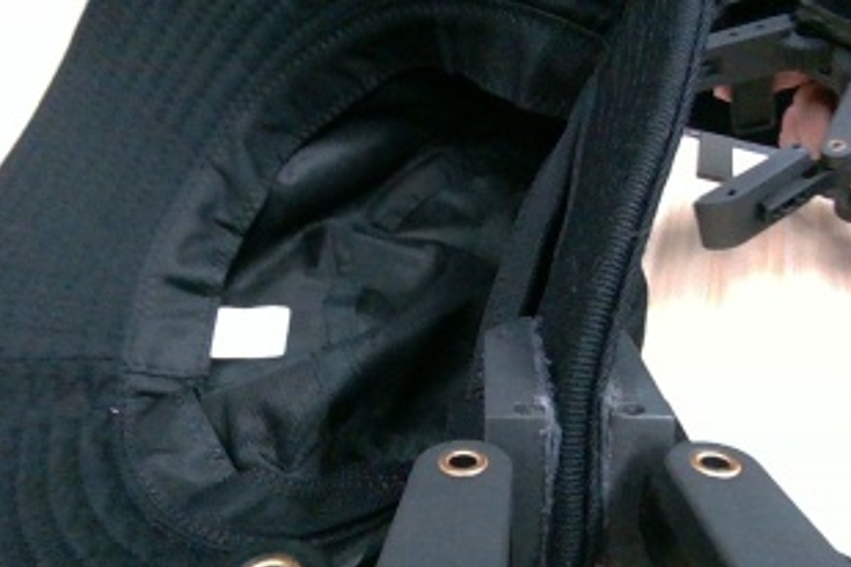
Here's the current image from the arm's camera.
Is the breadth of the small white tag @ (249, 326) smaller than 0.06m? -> yes
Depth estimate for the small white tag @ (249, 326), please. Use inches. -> About 9.9in.
